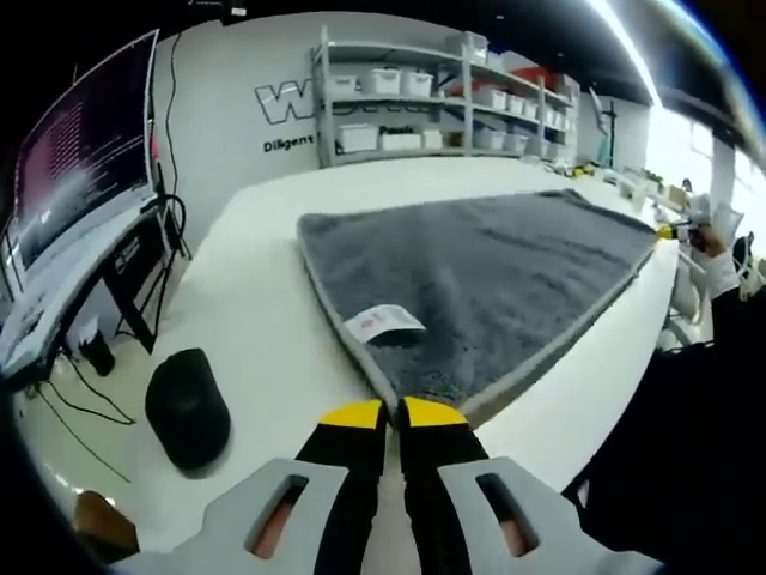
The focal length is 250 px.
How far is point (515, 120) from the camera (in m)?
3.04
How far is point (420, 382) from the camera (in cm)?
14.0
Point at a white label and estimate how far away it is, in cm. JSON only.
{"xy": [378, 320], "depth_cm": 17.5}
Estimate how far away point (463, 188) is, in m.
0.57
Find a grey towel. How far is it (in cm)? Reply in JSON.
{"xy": [506, 278], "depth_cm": 22.7}
